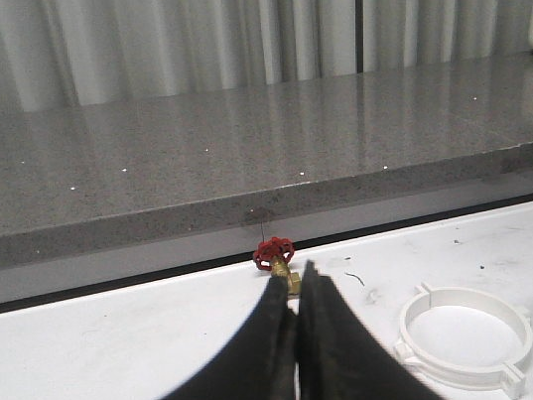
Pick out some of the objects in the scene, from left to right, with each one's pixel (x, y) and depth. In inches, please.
1. brass valve with red handle: [274, 255]; 23.3 in
2. white plastic ring: [508, 376]; 16.1 in

